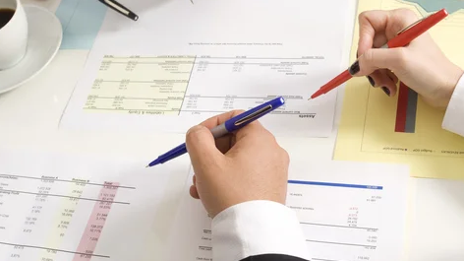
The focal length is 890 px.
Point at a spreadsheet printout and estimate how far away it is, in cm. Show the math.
Position in the image: (212, 64)
Endpoints: (79, 82), (342, 46)
Apparent span = sqrt((342 - 79)^2 + (82 - 46)^2) = 265 px
Real span: about 28.0 cm
Distance = focal length * real span / apparent span = 890 * 28.0 / 265 = 94.0 cm
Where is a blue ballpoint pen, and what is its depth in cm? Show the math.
Position in the image: (225, 128)
Endpoints: (147, 166), (283, 99)
Apparent span = sqrt((283 - 147)^2 + (166 - 99)^2) = 152 px
Real span: about 13.8 cm
Distance = focal length * real span / apparent span = 890 * 13.8 / 152 = 80.8 cm
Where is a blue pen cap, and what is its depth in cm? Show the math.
Position in the image: (254, 114)
Endpoints: (226, 128), (283, 99)
Apparent span = sqrt((283 - 226)^2 + (128 - 99)^2) = 64 px
Real span: about 5.8 cm
Distance = focal length * real span / apparent span = 890 * 5.8 / 64 = 80.7 cm
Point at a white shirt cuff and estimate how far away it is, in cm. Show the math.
Position in the image: (256, 233)
Endpoints: (212, 238), (300, 228)
Apparent span = sqrt((300 - 212)^2 + (238 - 228)^2) = 89 px
Real span: about 7.5 cm
Distance = focal length * real span / apparent span = 890 * 7.5 / 89 = 75.0 cm
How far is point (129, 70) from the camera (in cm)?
96.4
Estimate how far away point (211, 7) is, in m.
0.997
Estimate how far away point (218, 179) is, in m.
0.781
